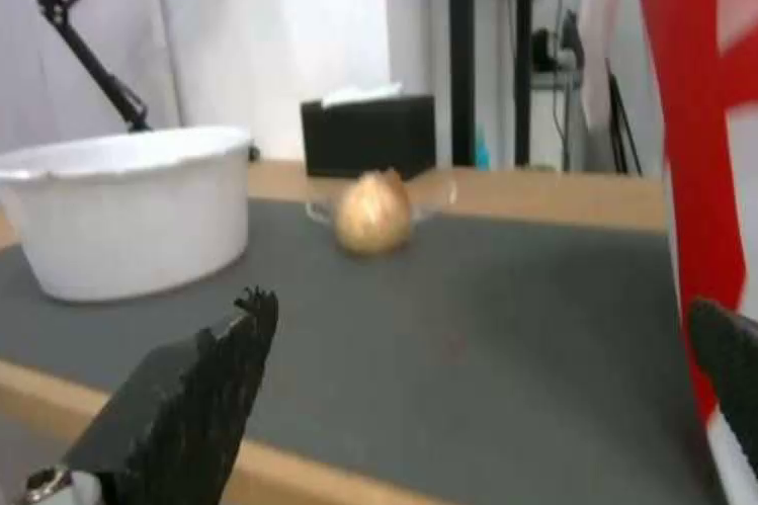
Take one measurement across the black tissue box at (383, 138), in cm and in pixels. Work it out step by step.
Real span ≈ 22.8 cm
Edge pixels: (304, 142), (434, 136)
Span in pixels = √((434 - 304)² + (142 - 136)²) = 130 px
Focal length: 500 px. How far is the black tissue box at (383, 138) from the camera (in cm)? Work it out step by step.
Depth = focal length × real span / span in pixels = 500 × 22.8 / 130 = 87.7 cm
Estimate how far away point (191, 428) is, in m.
0.087
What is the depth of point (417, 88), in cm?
102.6
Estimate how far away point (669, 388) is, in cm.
31.8
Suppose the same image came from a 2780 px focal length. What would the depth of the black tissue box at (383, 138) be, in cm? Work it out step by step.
Depth = focal length × real span / span in pixels = 2780 × 22.8 / 130 = 487.6 cm
